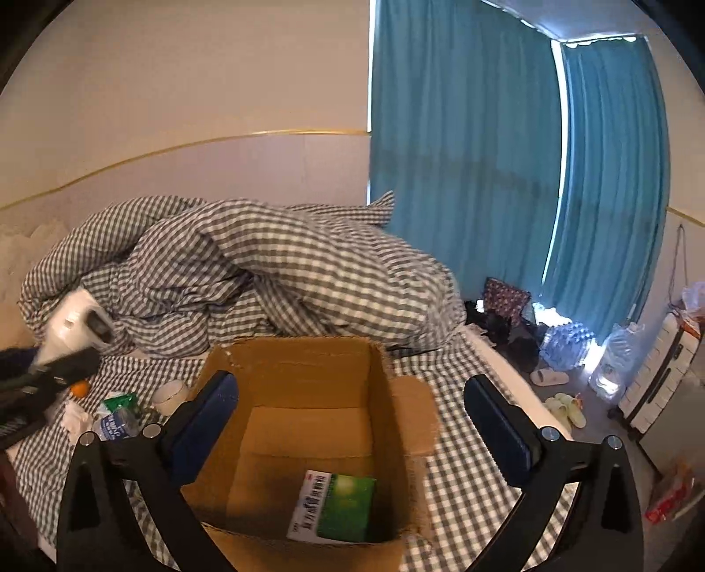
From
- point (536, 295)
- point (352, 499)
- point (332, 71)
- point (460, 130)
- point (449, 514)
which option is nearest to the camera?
point (352, 499)

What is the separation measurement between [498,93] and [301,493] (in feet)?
6.72

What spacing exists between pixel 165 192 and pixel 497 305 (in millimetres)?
2227

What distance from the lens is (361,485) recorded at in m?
0.24

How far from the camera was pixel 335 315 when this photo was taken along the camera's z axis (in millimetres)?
392

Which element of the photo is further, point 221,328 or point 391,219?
point 391,219

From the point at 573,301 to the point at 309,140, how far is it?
7.114ft

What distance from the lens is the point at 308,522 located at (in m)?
0.20

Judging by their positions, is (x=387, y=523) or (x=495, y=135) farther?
(x=495, y=135)

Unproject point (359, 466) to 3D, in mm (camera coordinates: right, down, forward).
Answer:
(11, 251, 343)

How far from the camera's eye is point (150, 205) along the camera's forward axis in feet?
1.77

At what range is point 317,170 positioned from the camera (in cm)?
125.4

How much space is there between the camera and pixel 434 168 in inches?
54.83

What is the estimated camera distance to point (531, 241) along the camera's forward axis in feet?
5.66

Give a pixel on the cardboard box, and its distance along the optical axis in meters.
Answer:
[309, 365], 0.406 meters

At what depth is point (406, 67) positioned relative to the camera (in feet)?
3.57

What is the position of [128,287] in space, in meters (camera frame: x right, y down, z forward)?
(-0.558, -0.019, 0.510)

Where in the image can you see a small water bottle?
(116, 426)

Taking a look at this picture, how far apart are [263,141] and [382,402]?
1303 millimetres
